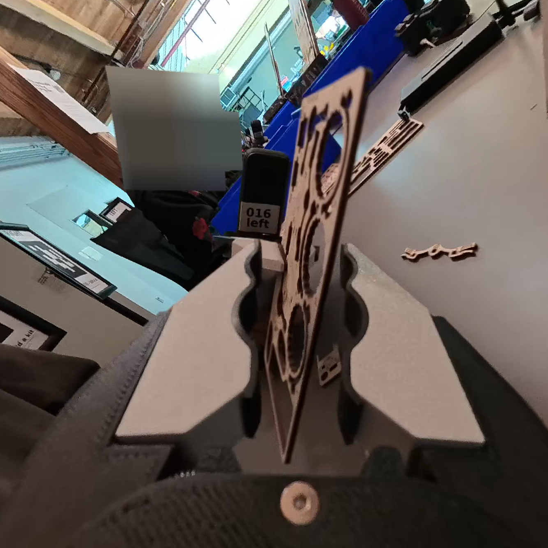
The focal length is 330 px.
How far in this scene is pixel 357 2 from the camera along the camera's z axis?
933 mm

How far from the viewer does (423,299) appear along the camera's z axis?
8.24 inches

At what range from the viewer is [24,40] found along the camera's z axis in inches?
164.77

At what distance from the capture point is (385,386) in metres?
0.071

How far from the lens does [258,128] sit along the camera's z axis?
1565mm

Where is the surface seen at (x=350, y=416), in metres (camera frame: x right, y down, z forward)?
(0.018, 0.033, 0.074)

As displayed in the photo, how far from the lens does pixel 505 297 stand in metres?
0.161

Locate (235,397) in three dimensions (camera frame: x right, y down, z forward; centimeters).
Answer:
(-0.7, 2.6, 7.1)

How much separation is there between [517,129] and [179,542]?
1.023 feet

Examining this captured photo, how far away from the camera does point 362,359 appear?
7.7 centimetres

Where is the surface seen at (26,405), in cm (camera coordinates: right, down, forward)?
(-23.2, 12.6, 34.1)

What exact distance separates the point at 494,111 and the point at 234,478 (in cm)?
35.0

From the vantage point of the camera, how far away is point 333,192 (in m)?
0.117

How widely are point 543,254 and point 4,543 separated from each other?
0.213 m

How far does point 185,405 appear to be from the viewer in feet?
0.230
